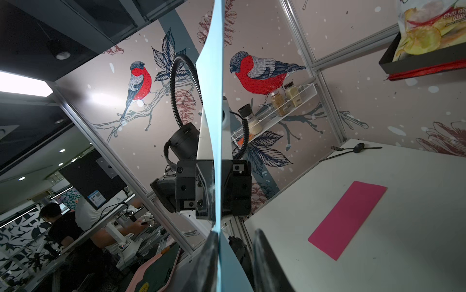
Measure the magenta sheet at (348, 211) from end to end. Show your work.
Real size ≈ 29.4 cm
Endpoints: (321, 250), (369, 183)
Size in pixels = √((369 − 321)² + (250 − 183)²) = 82 px
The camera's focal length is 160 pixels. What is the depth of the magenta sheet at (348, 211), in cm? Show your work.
Distance = focal length × real size ÷ size in pixels = 160 × 29.4 ÷ 82 = 57.4 cm
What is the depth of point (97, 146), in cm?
68.3
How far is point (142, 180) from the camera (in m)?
0.77
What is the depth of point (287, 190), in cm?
82.2
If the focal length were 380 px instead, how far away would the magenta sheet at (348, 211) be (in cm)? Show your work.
Distance = focal length × real size ÷ size in pixels = 380 × 29.4 ÷ 82 = 136.2 cm
